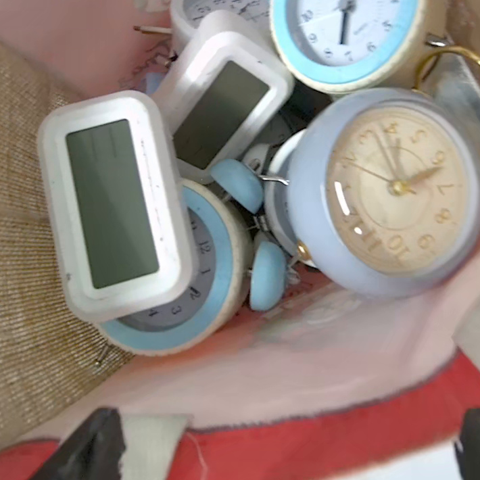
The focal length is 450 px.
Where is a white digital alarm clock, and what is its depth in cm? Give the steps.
Pixel: (124, 245)
Opposite edges: (92, 99), (137, 309)
Apparent span = sqrt((137 - 92)**2 + (309 - 99)**2) = 215 px
Physical span ~ 8.7 cm
Depth = focal length * physical span / apparent span = 450 * 8.7 / 215 = 18.2 cm
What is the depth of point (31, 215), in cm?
21.1
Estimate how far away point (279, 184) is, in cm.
23.7
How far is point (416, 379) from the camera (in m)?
0.140
